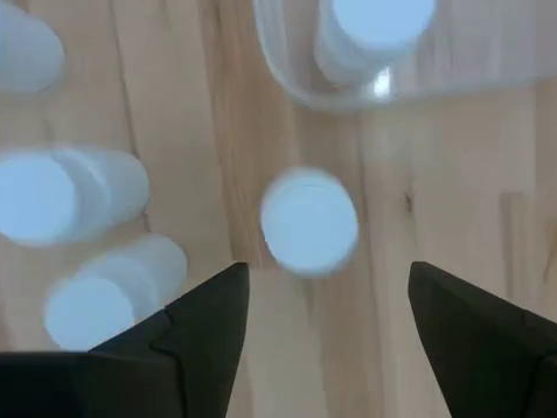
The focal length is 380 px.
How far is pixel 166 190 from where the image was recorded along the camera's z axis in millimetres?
212

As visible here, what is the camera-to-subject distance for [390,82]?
0.662ft

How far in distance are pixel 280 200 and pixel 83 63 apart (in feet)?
0.466

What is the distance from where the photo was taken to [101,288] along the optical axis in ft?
0.485

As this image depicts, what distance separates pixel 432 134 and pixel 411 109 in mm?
18

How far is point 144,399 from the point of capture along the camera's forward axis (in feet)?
0.162

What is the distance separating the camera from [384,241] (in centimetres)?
21.3

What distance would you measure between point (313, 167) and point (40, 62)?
143mm

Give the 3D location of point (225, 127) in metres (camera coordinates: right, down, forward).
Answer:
(-0.028, -0.044, 0.207)

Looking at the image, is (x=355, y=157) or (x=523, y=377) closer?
(x=523, y=377)

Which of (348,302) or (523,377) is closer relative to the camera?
(523,377)

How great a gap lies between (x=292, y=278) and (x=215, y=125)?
0.095 metres

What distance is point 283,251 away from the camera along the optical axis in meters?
0.144

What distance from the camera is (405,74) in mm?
201

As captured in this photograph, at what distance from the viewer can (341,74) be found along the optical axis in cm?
17.5

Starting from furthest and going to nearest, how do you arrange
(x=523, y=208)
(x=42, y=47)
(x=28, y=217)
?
(x=523, y=208) > (x=42, y=47) > (x=28, y=217)

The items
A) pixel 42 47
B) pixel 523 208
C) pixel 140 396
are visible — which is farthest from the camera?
pixel 523 208

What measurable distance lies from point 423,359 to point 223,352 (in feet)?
0.597

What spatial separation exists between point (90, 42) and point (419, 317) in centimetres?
20.7

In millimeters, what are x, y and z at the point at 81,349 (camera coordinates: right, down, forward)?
(-77, 55, 150)

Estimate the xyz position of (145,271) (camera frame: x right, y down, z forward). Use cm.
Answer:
(-5.8, 2.7, 16.8)

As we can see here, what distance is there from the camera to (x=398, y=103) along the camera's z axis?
20.3 centimetres

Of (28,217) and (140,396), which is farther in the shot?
(28,217)
